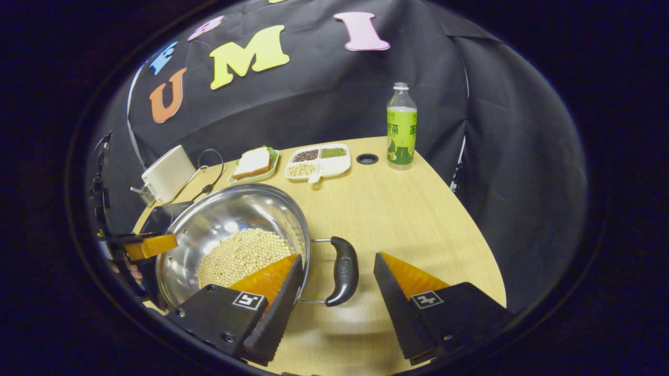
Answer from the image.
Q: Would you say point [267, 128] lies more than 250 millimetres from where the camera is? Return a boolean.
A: True
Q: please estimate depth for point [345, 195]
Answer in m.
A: 0.312 metres
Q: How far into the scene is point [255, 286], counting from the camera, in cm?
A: 8.4 centimetres
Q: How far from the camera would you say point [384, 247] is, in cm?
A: 21.2 centimetres
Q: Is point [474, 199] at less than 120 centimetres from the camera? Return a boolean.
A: True
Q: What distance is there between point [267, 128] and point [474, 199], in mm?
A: 971 millimetres
